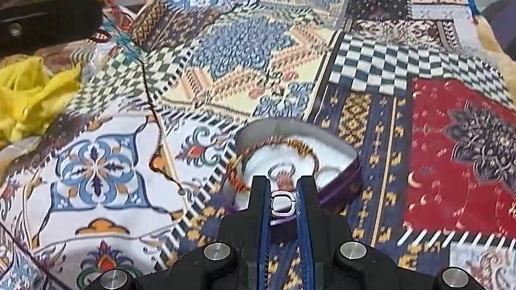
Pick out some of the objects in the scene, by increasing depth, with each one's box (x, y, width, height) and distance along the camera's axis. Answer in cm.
1. purple heart-shaped box: [214, 119, 148, 124], 21.4 cm
2. beaded bracelet: [226, 136, 94, 58], 25.1 cm

